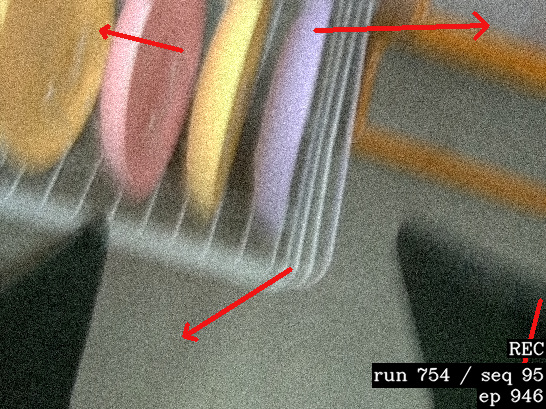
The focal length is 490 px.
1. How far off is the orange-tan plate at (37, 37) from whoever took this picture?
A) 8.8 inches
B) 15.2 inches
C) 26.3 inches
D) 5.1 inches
B) 15.2 inches
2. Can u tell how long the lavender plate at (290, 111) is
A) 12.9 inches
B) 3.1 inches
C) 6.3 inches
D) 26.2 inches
C) 6.3 inches
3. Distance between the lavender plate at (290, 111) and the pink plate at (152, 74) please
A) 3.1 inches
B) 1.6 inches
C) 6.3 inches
C) 6.3 inches
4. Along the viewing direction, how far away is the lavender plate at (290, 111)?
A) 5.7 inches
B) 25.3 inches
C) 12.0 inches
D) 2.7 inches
C) 12.0 inches
